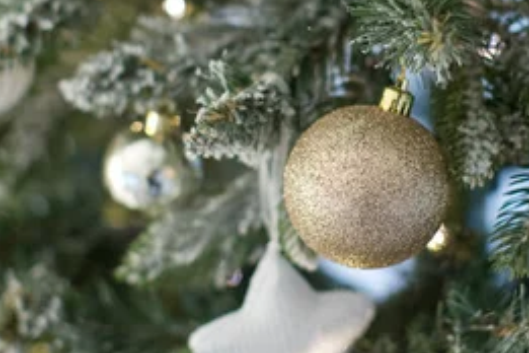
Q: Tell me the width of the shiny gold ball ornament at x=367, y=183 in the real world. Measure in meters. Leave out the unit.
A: 0.063
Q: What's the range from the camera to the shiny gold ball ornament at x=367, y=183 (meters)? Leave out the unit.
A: 0.558
